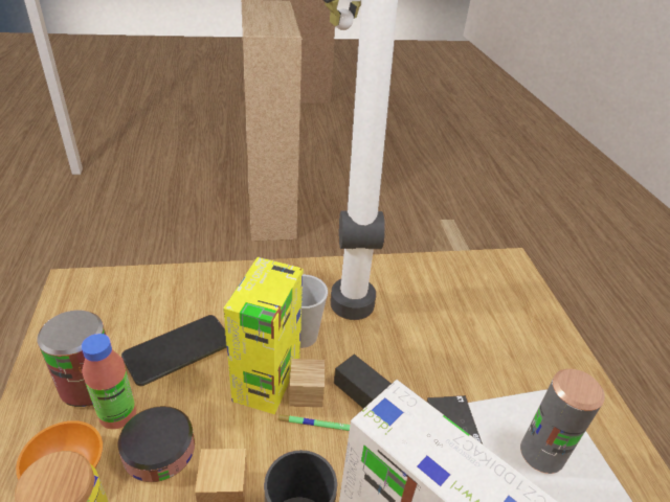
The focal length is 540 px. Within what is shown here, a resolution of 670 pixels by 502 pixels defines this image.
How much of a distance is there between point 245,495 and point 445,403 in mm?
266

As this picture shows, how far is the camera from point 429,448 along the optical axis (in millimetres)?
381

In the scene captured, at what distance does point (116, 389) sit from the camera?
64.3 cm

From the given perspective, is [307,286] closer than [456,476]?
No

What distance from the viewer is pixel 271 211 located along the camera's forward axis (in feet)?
7.817

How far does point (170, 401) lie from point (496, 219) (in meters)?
2.297

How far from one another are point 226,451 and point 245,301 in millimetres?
170

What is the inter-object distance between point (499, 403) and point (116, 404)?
1.584ft

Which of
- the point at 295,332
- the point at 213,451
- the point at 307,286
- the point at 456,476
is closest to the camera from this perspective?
the point at 456,476

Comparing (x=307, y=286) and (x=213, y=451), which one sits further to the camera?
(x=307, y=286)

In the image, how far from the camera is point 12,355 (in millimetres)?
1890

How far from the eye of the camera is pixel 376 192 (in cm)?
74.4

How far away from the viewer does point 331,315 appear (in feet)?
2.825

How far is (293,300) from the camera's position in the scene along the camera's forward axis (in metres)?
0.668

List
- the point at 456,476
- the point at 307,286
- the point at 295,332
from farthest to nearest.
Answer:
the point at 307,286, the point at 295,332, the point at 456,476

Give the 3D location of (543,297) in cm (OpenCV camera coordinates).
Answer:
(35.6, 7.9, 92.7)

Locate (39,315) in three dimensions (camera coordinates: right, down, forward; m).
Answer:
(-0.446, 0.097, 0.821)

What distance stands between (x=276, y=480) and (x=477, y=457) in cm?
27.7

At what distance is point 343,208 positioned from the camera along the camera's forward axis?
8.935ft

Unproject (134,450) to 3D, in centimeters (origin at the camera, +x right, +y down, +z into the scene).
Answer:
(-23.0, 22.9, 62.4)

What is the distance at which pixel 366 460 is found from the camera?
403 mm

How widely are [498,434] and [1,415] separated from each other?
0.625m

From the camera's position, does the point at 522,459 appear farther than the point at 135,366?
No
